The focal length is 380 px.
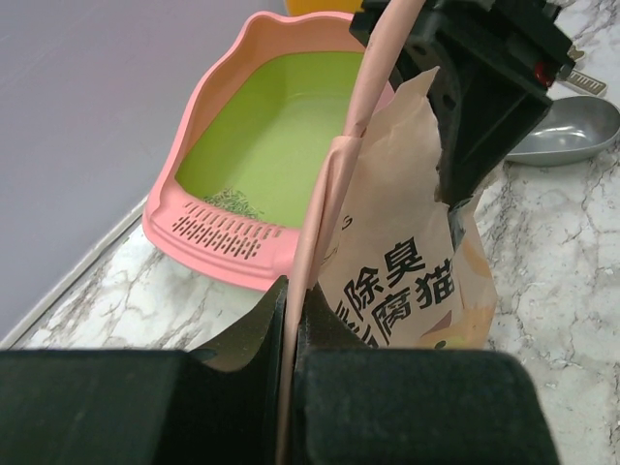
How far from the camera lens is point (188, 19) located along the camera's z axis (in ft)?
1.808

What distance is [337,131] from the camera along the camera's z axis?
1.817 feet

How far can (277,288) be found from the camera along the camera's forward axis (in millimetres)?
126

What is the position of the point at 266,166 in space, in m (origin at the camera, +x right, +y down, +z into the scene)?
(-0.069, -0.105, 0.561)

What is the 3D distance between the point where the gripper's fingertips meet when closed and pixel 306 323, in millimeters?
55

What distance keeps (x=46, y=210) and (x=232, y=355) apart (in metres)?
0.575

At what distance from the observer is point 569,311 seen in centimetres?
34.7

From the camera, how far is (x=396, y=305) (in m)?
0.198

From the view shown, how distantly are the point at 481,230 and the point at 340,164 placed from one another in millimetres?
347

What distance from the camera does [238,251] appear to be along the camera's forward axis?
0.378m

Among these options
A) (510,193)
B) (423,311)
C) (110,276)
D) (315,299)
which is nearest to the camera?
(315,299)

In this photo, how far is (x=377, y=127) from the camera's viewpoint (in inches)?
5.89

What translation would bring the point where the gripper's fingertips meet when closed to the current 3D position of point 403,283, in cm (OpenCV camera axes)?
(5.3, 0.5, 4.6)

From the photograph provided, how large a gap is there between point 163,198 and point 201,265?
0.360 feet

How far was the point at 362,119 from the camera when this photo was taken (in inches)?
4.62

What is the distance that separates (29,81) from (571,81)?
66.7cm

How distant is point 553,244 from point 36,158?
623 millimetres

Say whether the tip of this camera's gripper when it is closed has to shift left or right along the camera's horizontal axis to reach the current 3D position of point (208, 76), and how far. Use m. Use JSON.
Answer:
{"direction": "left", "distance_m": 0.124}

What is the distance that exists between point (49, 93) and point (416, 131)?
49.9 cm

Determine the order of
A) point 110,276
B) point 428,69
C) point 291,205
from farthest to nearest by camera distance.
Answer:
point 110,276, point 291,205, point 428,69

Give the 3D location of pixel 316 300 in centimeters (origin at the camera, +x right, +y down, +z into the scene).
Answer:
(0.1, 1.9, 11.3)

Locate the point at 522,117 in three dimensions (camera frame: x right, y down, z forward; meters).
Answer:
(0.112, -0.064, 0.201)

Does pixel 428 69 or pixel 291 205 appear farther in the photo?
pixel 291 205

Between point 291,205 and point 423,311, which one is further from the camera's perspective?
point 291,205

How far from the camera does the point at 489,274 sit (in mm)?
286

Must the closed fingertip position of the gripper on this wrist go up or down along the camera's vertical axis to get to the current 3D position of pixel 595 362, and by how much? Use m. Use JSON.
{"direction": "down", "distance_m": 0.088}
